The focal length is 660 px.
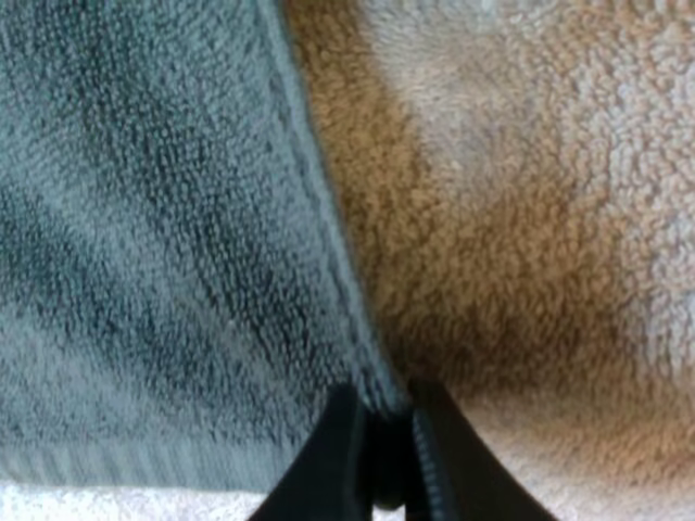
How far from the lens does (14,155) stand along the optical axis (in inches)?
5.80

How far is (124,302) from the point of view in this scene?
148 millimetres

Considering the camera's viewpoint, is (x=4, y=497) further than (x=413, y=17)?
Yes

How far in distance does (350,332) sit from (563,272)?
0.141 feet

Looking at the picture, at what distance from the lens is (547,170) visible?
0.126 meters

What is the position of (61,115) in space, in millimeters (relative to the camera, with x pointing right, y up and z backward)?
(-62, 33, -140)

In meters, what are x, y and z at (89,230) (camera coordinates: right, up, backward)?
(-0.058, 0.009, -0.146)

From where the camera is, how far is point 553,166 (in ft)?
0.411

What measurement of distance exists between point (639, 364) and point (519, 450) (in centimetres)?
3.1

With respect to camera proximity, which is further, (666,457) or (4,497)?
(4,497)

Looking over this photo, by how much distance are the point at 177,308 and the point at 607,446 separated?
9.4cm

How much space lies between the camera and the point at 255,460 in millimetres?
150

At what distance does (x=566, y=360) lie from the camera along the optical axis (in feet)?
0.435

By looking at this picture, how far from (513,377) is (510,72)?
0.198ft

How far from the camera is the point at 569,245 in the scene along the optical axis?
0.127m

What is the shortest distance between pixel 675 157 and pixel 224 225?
0.086 meters

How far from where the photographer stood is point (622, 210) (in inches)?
4.85

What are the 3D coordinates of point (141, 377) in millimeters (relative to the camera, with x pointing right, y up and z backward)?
(-49, -24, -152)

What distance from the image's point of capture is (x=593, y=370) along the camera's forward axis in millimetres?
131

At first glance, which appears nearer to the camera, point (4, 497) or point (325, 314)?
point (325, 314)

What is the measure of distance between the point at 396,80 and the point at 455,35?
0.014 metres
